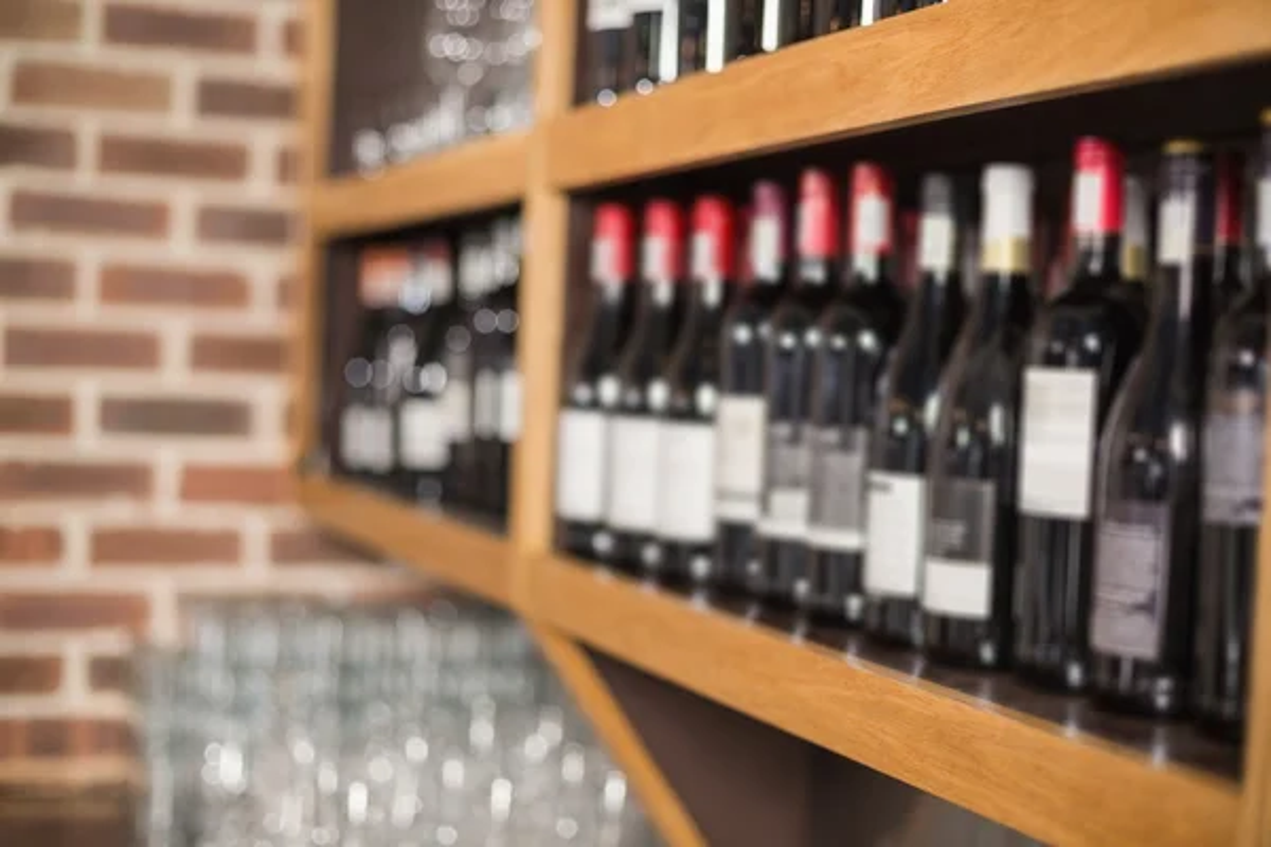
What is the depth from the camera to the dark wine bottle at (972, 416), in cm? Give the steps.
Opposite edges: (997, 164), (959, 663)
Real span across the view: about 32.6 cm
Apparent span = sqrt((997 - 959)^2 + (663 - 164)^2) = 500 px
Focal length: about 2760 px
Depth = focal length * real span / apparent span = 2760 * 32.6 / 500 = 180.0 cm
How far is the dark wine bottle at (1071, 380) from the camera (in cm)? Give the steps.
Opposite edges: (1116, 147), (1029, 679)
Real span across the view: about 33.7 cm
Apparent span = sqrt((1116 - 1029)^2 + (679 - 147)^2) = 539 px
Depth = focal length * real span / apparent span = 2760 * 33.7 / 539 = 172.6 cm
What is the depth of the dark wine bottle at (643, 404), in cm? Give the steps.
Opposite edges: (669, 198), (620, 564)
Real span across the view: about 29.2 cm
Apparent span = sqrt((669 - 620)^2 + (564 - 198)^2) = 369 px
Depth = focal length * real span / apparent span = 2760 * 29.2 / 369 = 218.4 cm
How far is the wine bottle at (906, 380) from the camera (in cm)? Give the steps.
Opposite edges: (949, 175), (878, 632)
Real span across the view: about 31.8 cm
Apparent span = sqrt((949 - 878)^2 + (632 - 175)^2) = 462 px
Depth = focal length * real span / apparent span = 2760 * 31.8 / 462 = 190.0 cm
